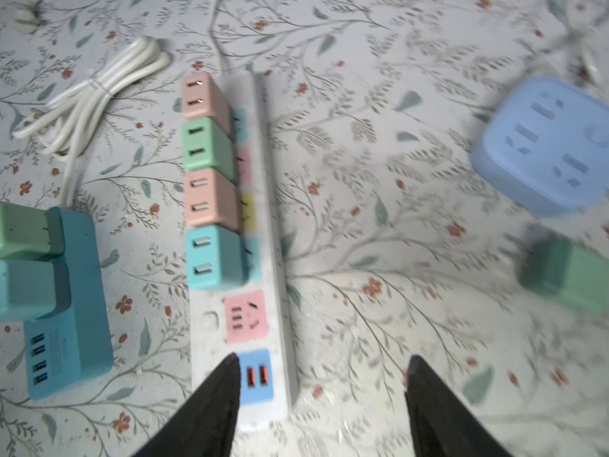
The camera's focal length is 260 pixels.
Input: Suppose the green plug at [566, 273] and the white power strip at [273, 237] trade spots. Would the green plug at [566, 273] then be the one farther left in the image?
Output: Yes.
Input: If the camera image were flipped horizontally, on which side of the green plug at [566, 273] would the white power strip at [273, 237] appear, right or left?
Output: Right.
